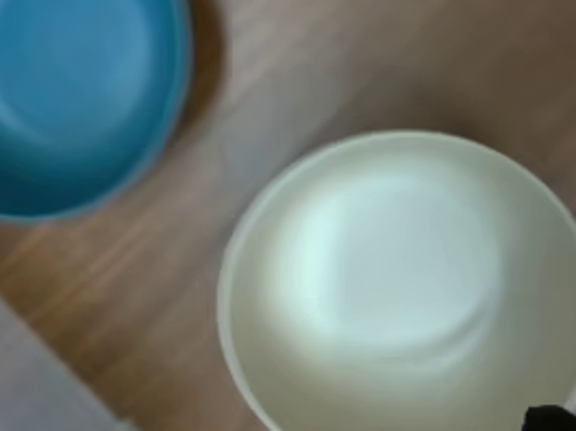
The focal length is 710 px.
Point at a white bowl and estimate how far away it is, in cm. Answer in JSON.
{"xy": [409, 281], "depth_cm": 38.1}
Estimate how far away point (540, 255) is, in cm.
34.5
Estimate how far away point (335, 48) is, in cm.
37.1
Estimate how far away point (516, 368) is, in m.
0.352
